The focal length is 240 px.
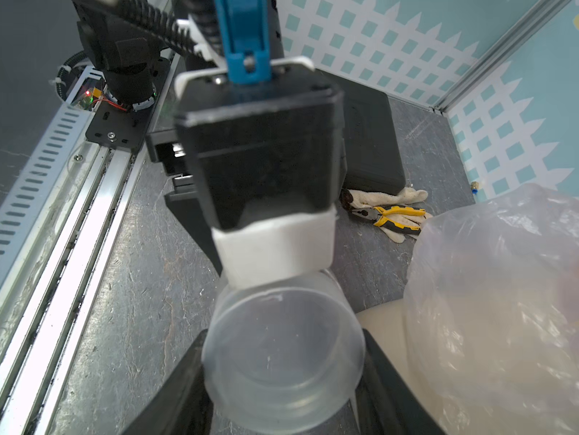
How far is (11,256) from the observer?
0.273 meters

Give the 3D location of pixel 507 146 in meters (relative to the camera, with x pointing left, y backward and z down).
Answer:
(-0.523, -0.585, -0.160)

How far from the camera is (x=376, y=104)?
0.504m

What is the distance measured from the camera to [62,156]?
12.94 inches

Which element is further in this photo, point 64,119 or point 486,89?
point 486,89

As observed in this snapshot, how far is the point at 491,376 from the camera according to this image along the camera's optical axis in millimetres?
139

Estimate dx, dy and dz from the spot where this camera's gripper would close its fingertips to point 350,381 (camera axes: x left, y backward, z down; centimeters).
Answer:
(-2.1, 1.3, 0.3)

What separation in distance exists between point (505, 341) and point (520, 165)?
0.610m

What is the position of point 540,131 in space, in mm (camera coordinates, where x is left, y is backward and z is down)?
(-543, -529, -175)

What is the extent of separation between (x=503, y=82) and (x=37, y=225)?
96.2 centimetres

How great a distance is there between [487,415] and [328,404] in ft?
0.382

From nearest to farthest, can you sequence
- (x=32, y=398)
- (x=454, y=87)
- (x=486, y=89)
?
(x=32, y=398), (x=486, y=89), (x=454, y=87)

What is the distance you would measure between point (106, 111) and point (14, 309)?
26.7cm

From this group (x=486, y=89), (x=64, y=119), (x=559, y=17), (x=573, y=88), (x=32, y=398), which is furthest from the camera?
(x=486, y=89)

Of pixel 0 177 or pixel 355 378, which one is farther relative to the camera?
pixel 0 177

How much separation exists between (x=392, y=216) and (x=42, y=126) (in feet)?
1.879

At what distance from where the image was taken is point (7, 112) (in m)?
0.325

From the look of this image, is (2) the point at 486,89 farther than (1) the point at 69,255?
Yes

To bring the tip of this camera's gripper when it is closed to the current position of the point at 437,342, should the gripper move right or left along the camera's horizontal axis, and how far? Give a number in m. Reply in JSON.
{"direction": "right", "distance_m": 0.101}

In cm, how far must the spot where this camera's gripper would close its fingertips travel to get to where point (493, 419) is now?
12.8

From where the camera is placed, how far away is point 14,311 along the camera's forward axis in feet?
0.847

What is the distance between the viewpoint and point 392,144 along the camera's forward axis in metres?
0.470

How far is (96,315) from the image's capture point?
0.280 meters

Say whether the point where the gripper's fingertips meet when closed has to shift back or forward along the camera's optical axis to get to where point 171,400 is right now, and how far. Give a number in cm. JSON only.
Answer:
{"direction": "back", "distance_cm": 3.0}

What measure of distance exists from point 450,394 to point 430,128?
66.2 cm

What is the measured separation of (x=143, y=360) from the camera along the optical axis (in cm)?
27.9

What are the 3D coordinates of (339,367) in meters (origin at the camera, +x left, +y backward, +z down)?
(-0.017, -0.083, 0.047)
